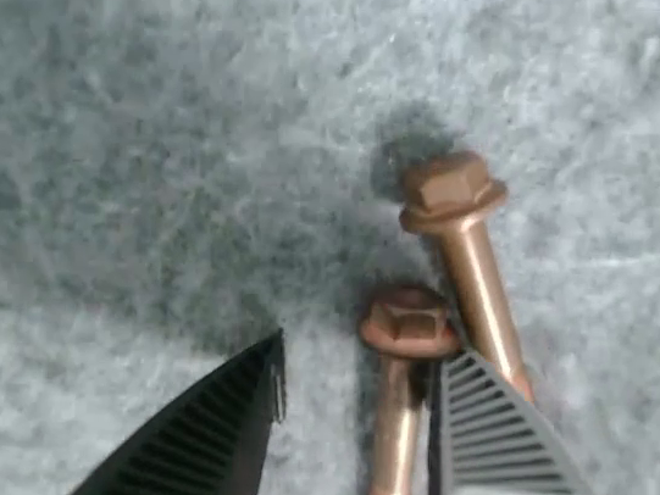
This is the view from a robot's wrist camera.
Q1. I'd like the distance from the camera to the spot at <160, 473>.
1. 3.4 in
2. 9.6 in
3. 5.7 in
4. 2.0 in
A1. 1. 3.4 in

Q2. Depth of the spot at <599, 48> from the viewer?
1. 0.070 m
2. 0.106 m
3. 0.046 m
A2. 2. 0.106 m

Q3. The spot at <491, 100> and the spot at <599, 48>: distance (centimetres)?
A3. 2.2 cm

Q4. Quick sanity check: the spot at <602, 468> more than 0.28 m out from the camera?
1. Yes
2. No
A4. 2. No

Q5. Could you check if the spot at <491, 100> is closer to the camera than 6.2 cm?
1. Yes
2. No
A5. 2. No

